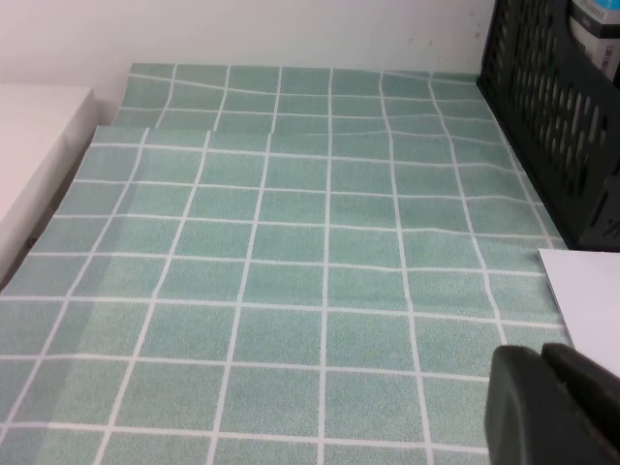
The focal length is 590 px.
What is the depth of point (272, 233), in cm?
38.0
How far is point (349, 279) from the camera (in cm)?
35.1
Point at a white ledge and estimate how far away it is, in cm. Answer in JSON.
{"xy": [29, 145], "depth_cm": 44.4}
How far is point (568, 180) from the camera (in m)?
0.385
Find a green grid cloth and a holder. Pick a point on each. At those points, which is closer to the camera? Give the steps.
Green grid cloth: pixel (292, 243), depth ~ 37.4 cm
Holder: pixel (542, 116), depth ~ 42.1 cm
Compare the depths: 37.4 < 42.1
Answer: green grid cloth
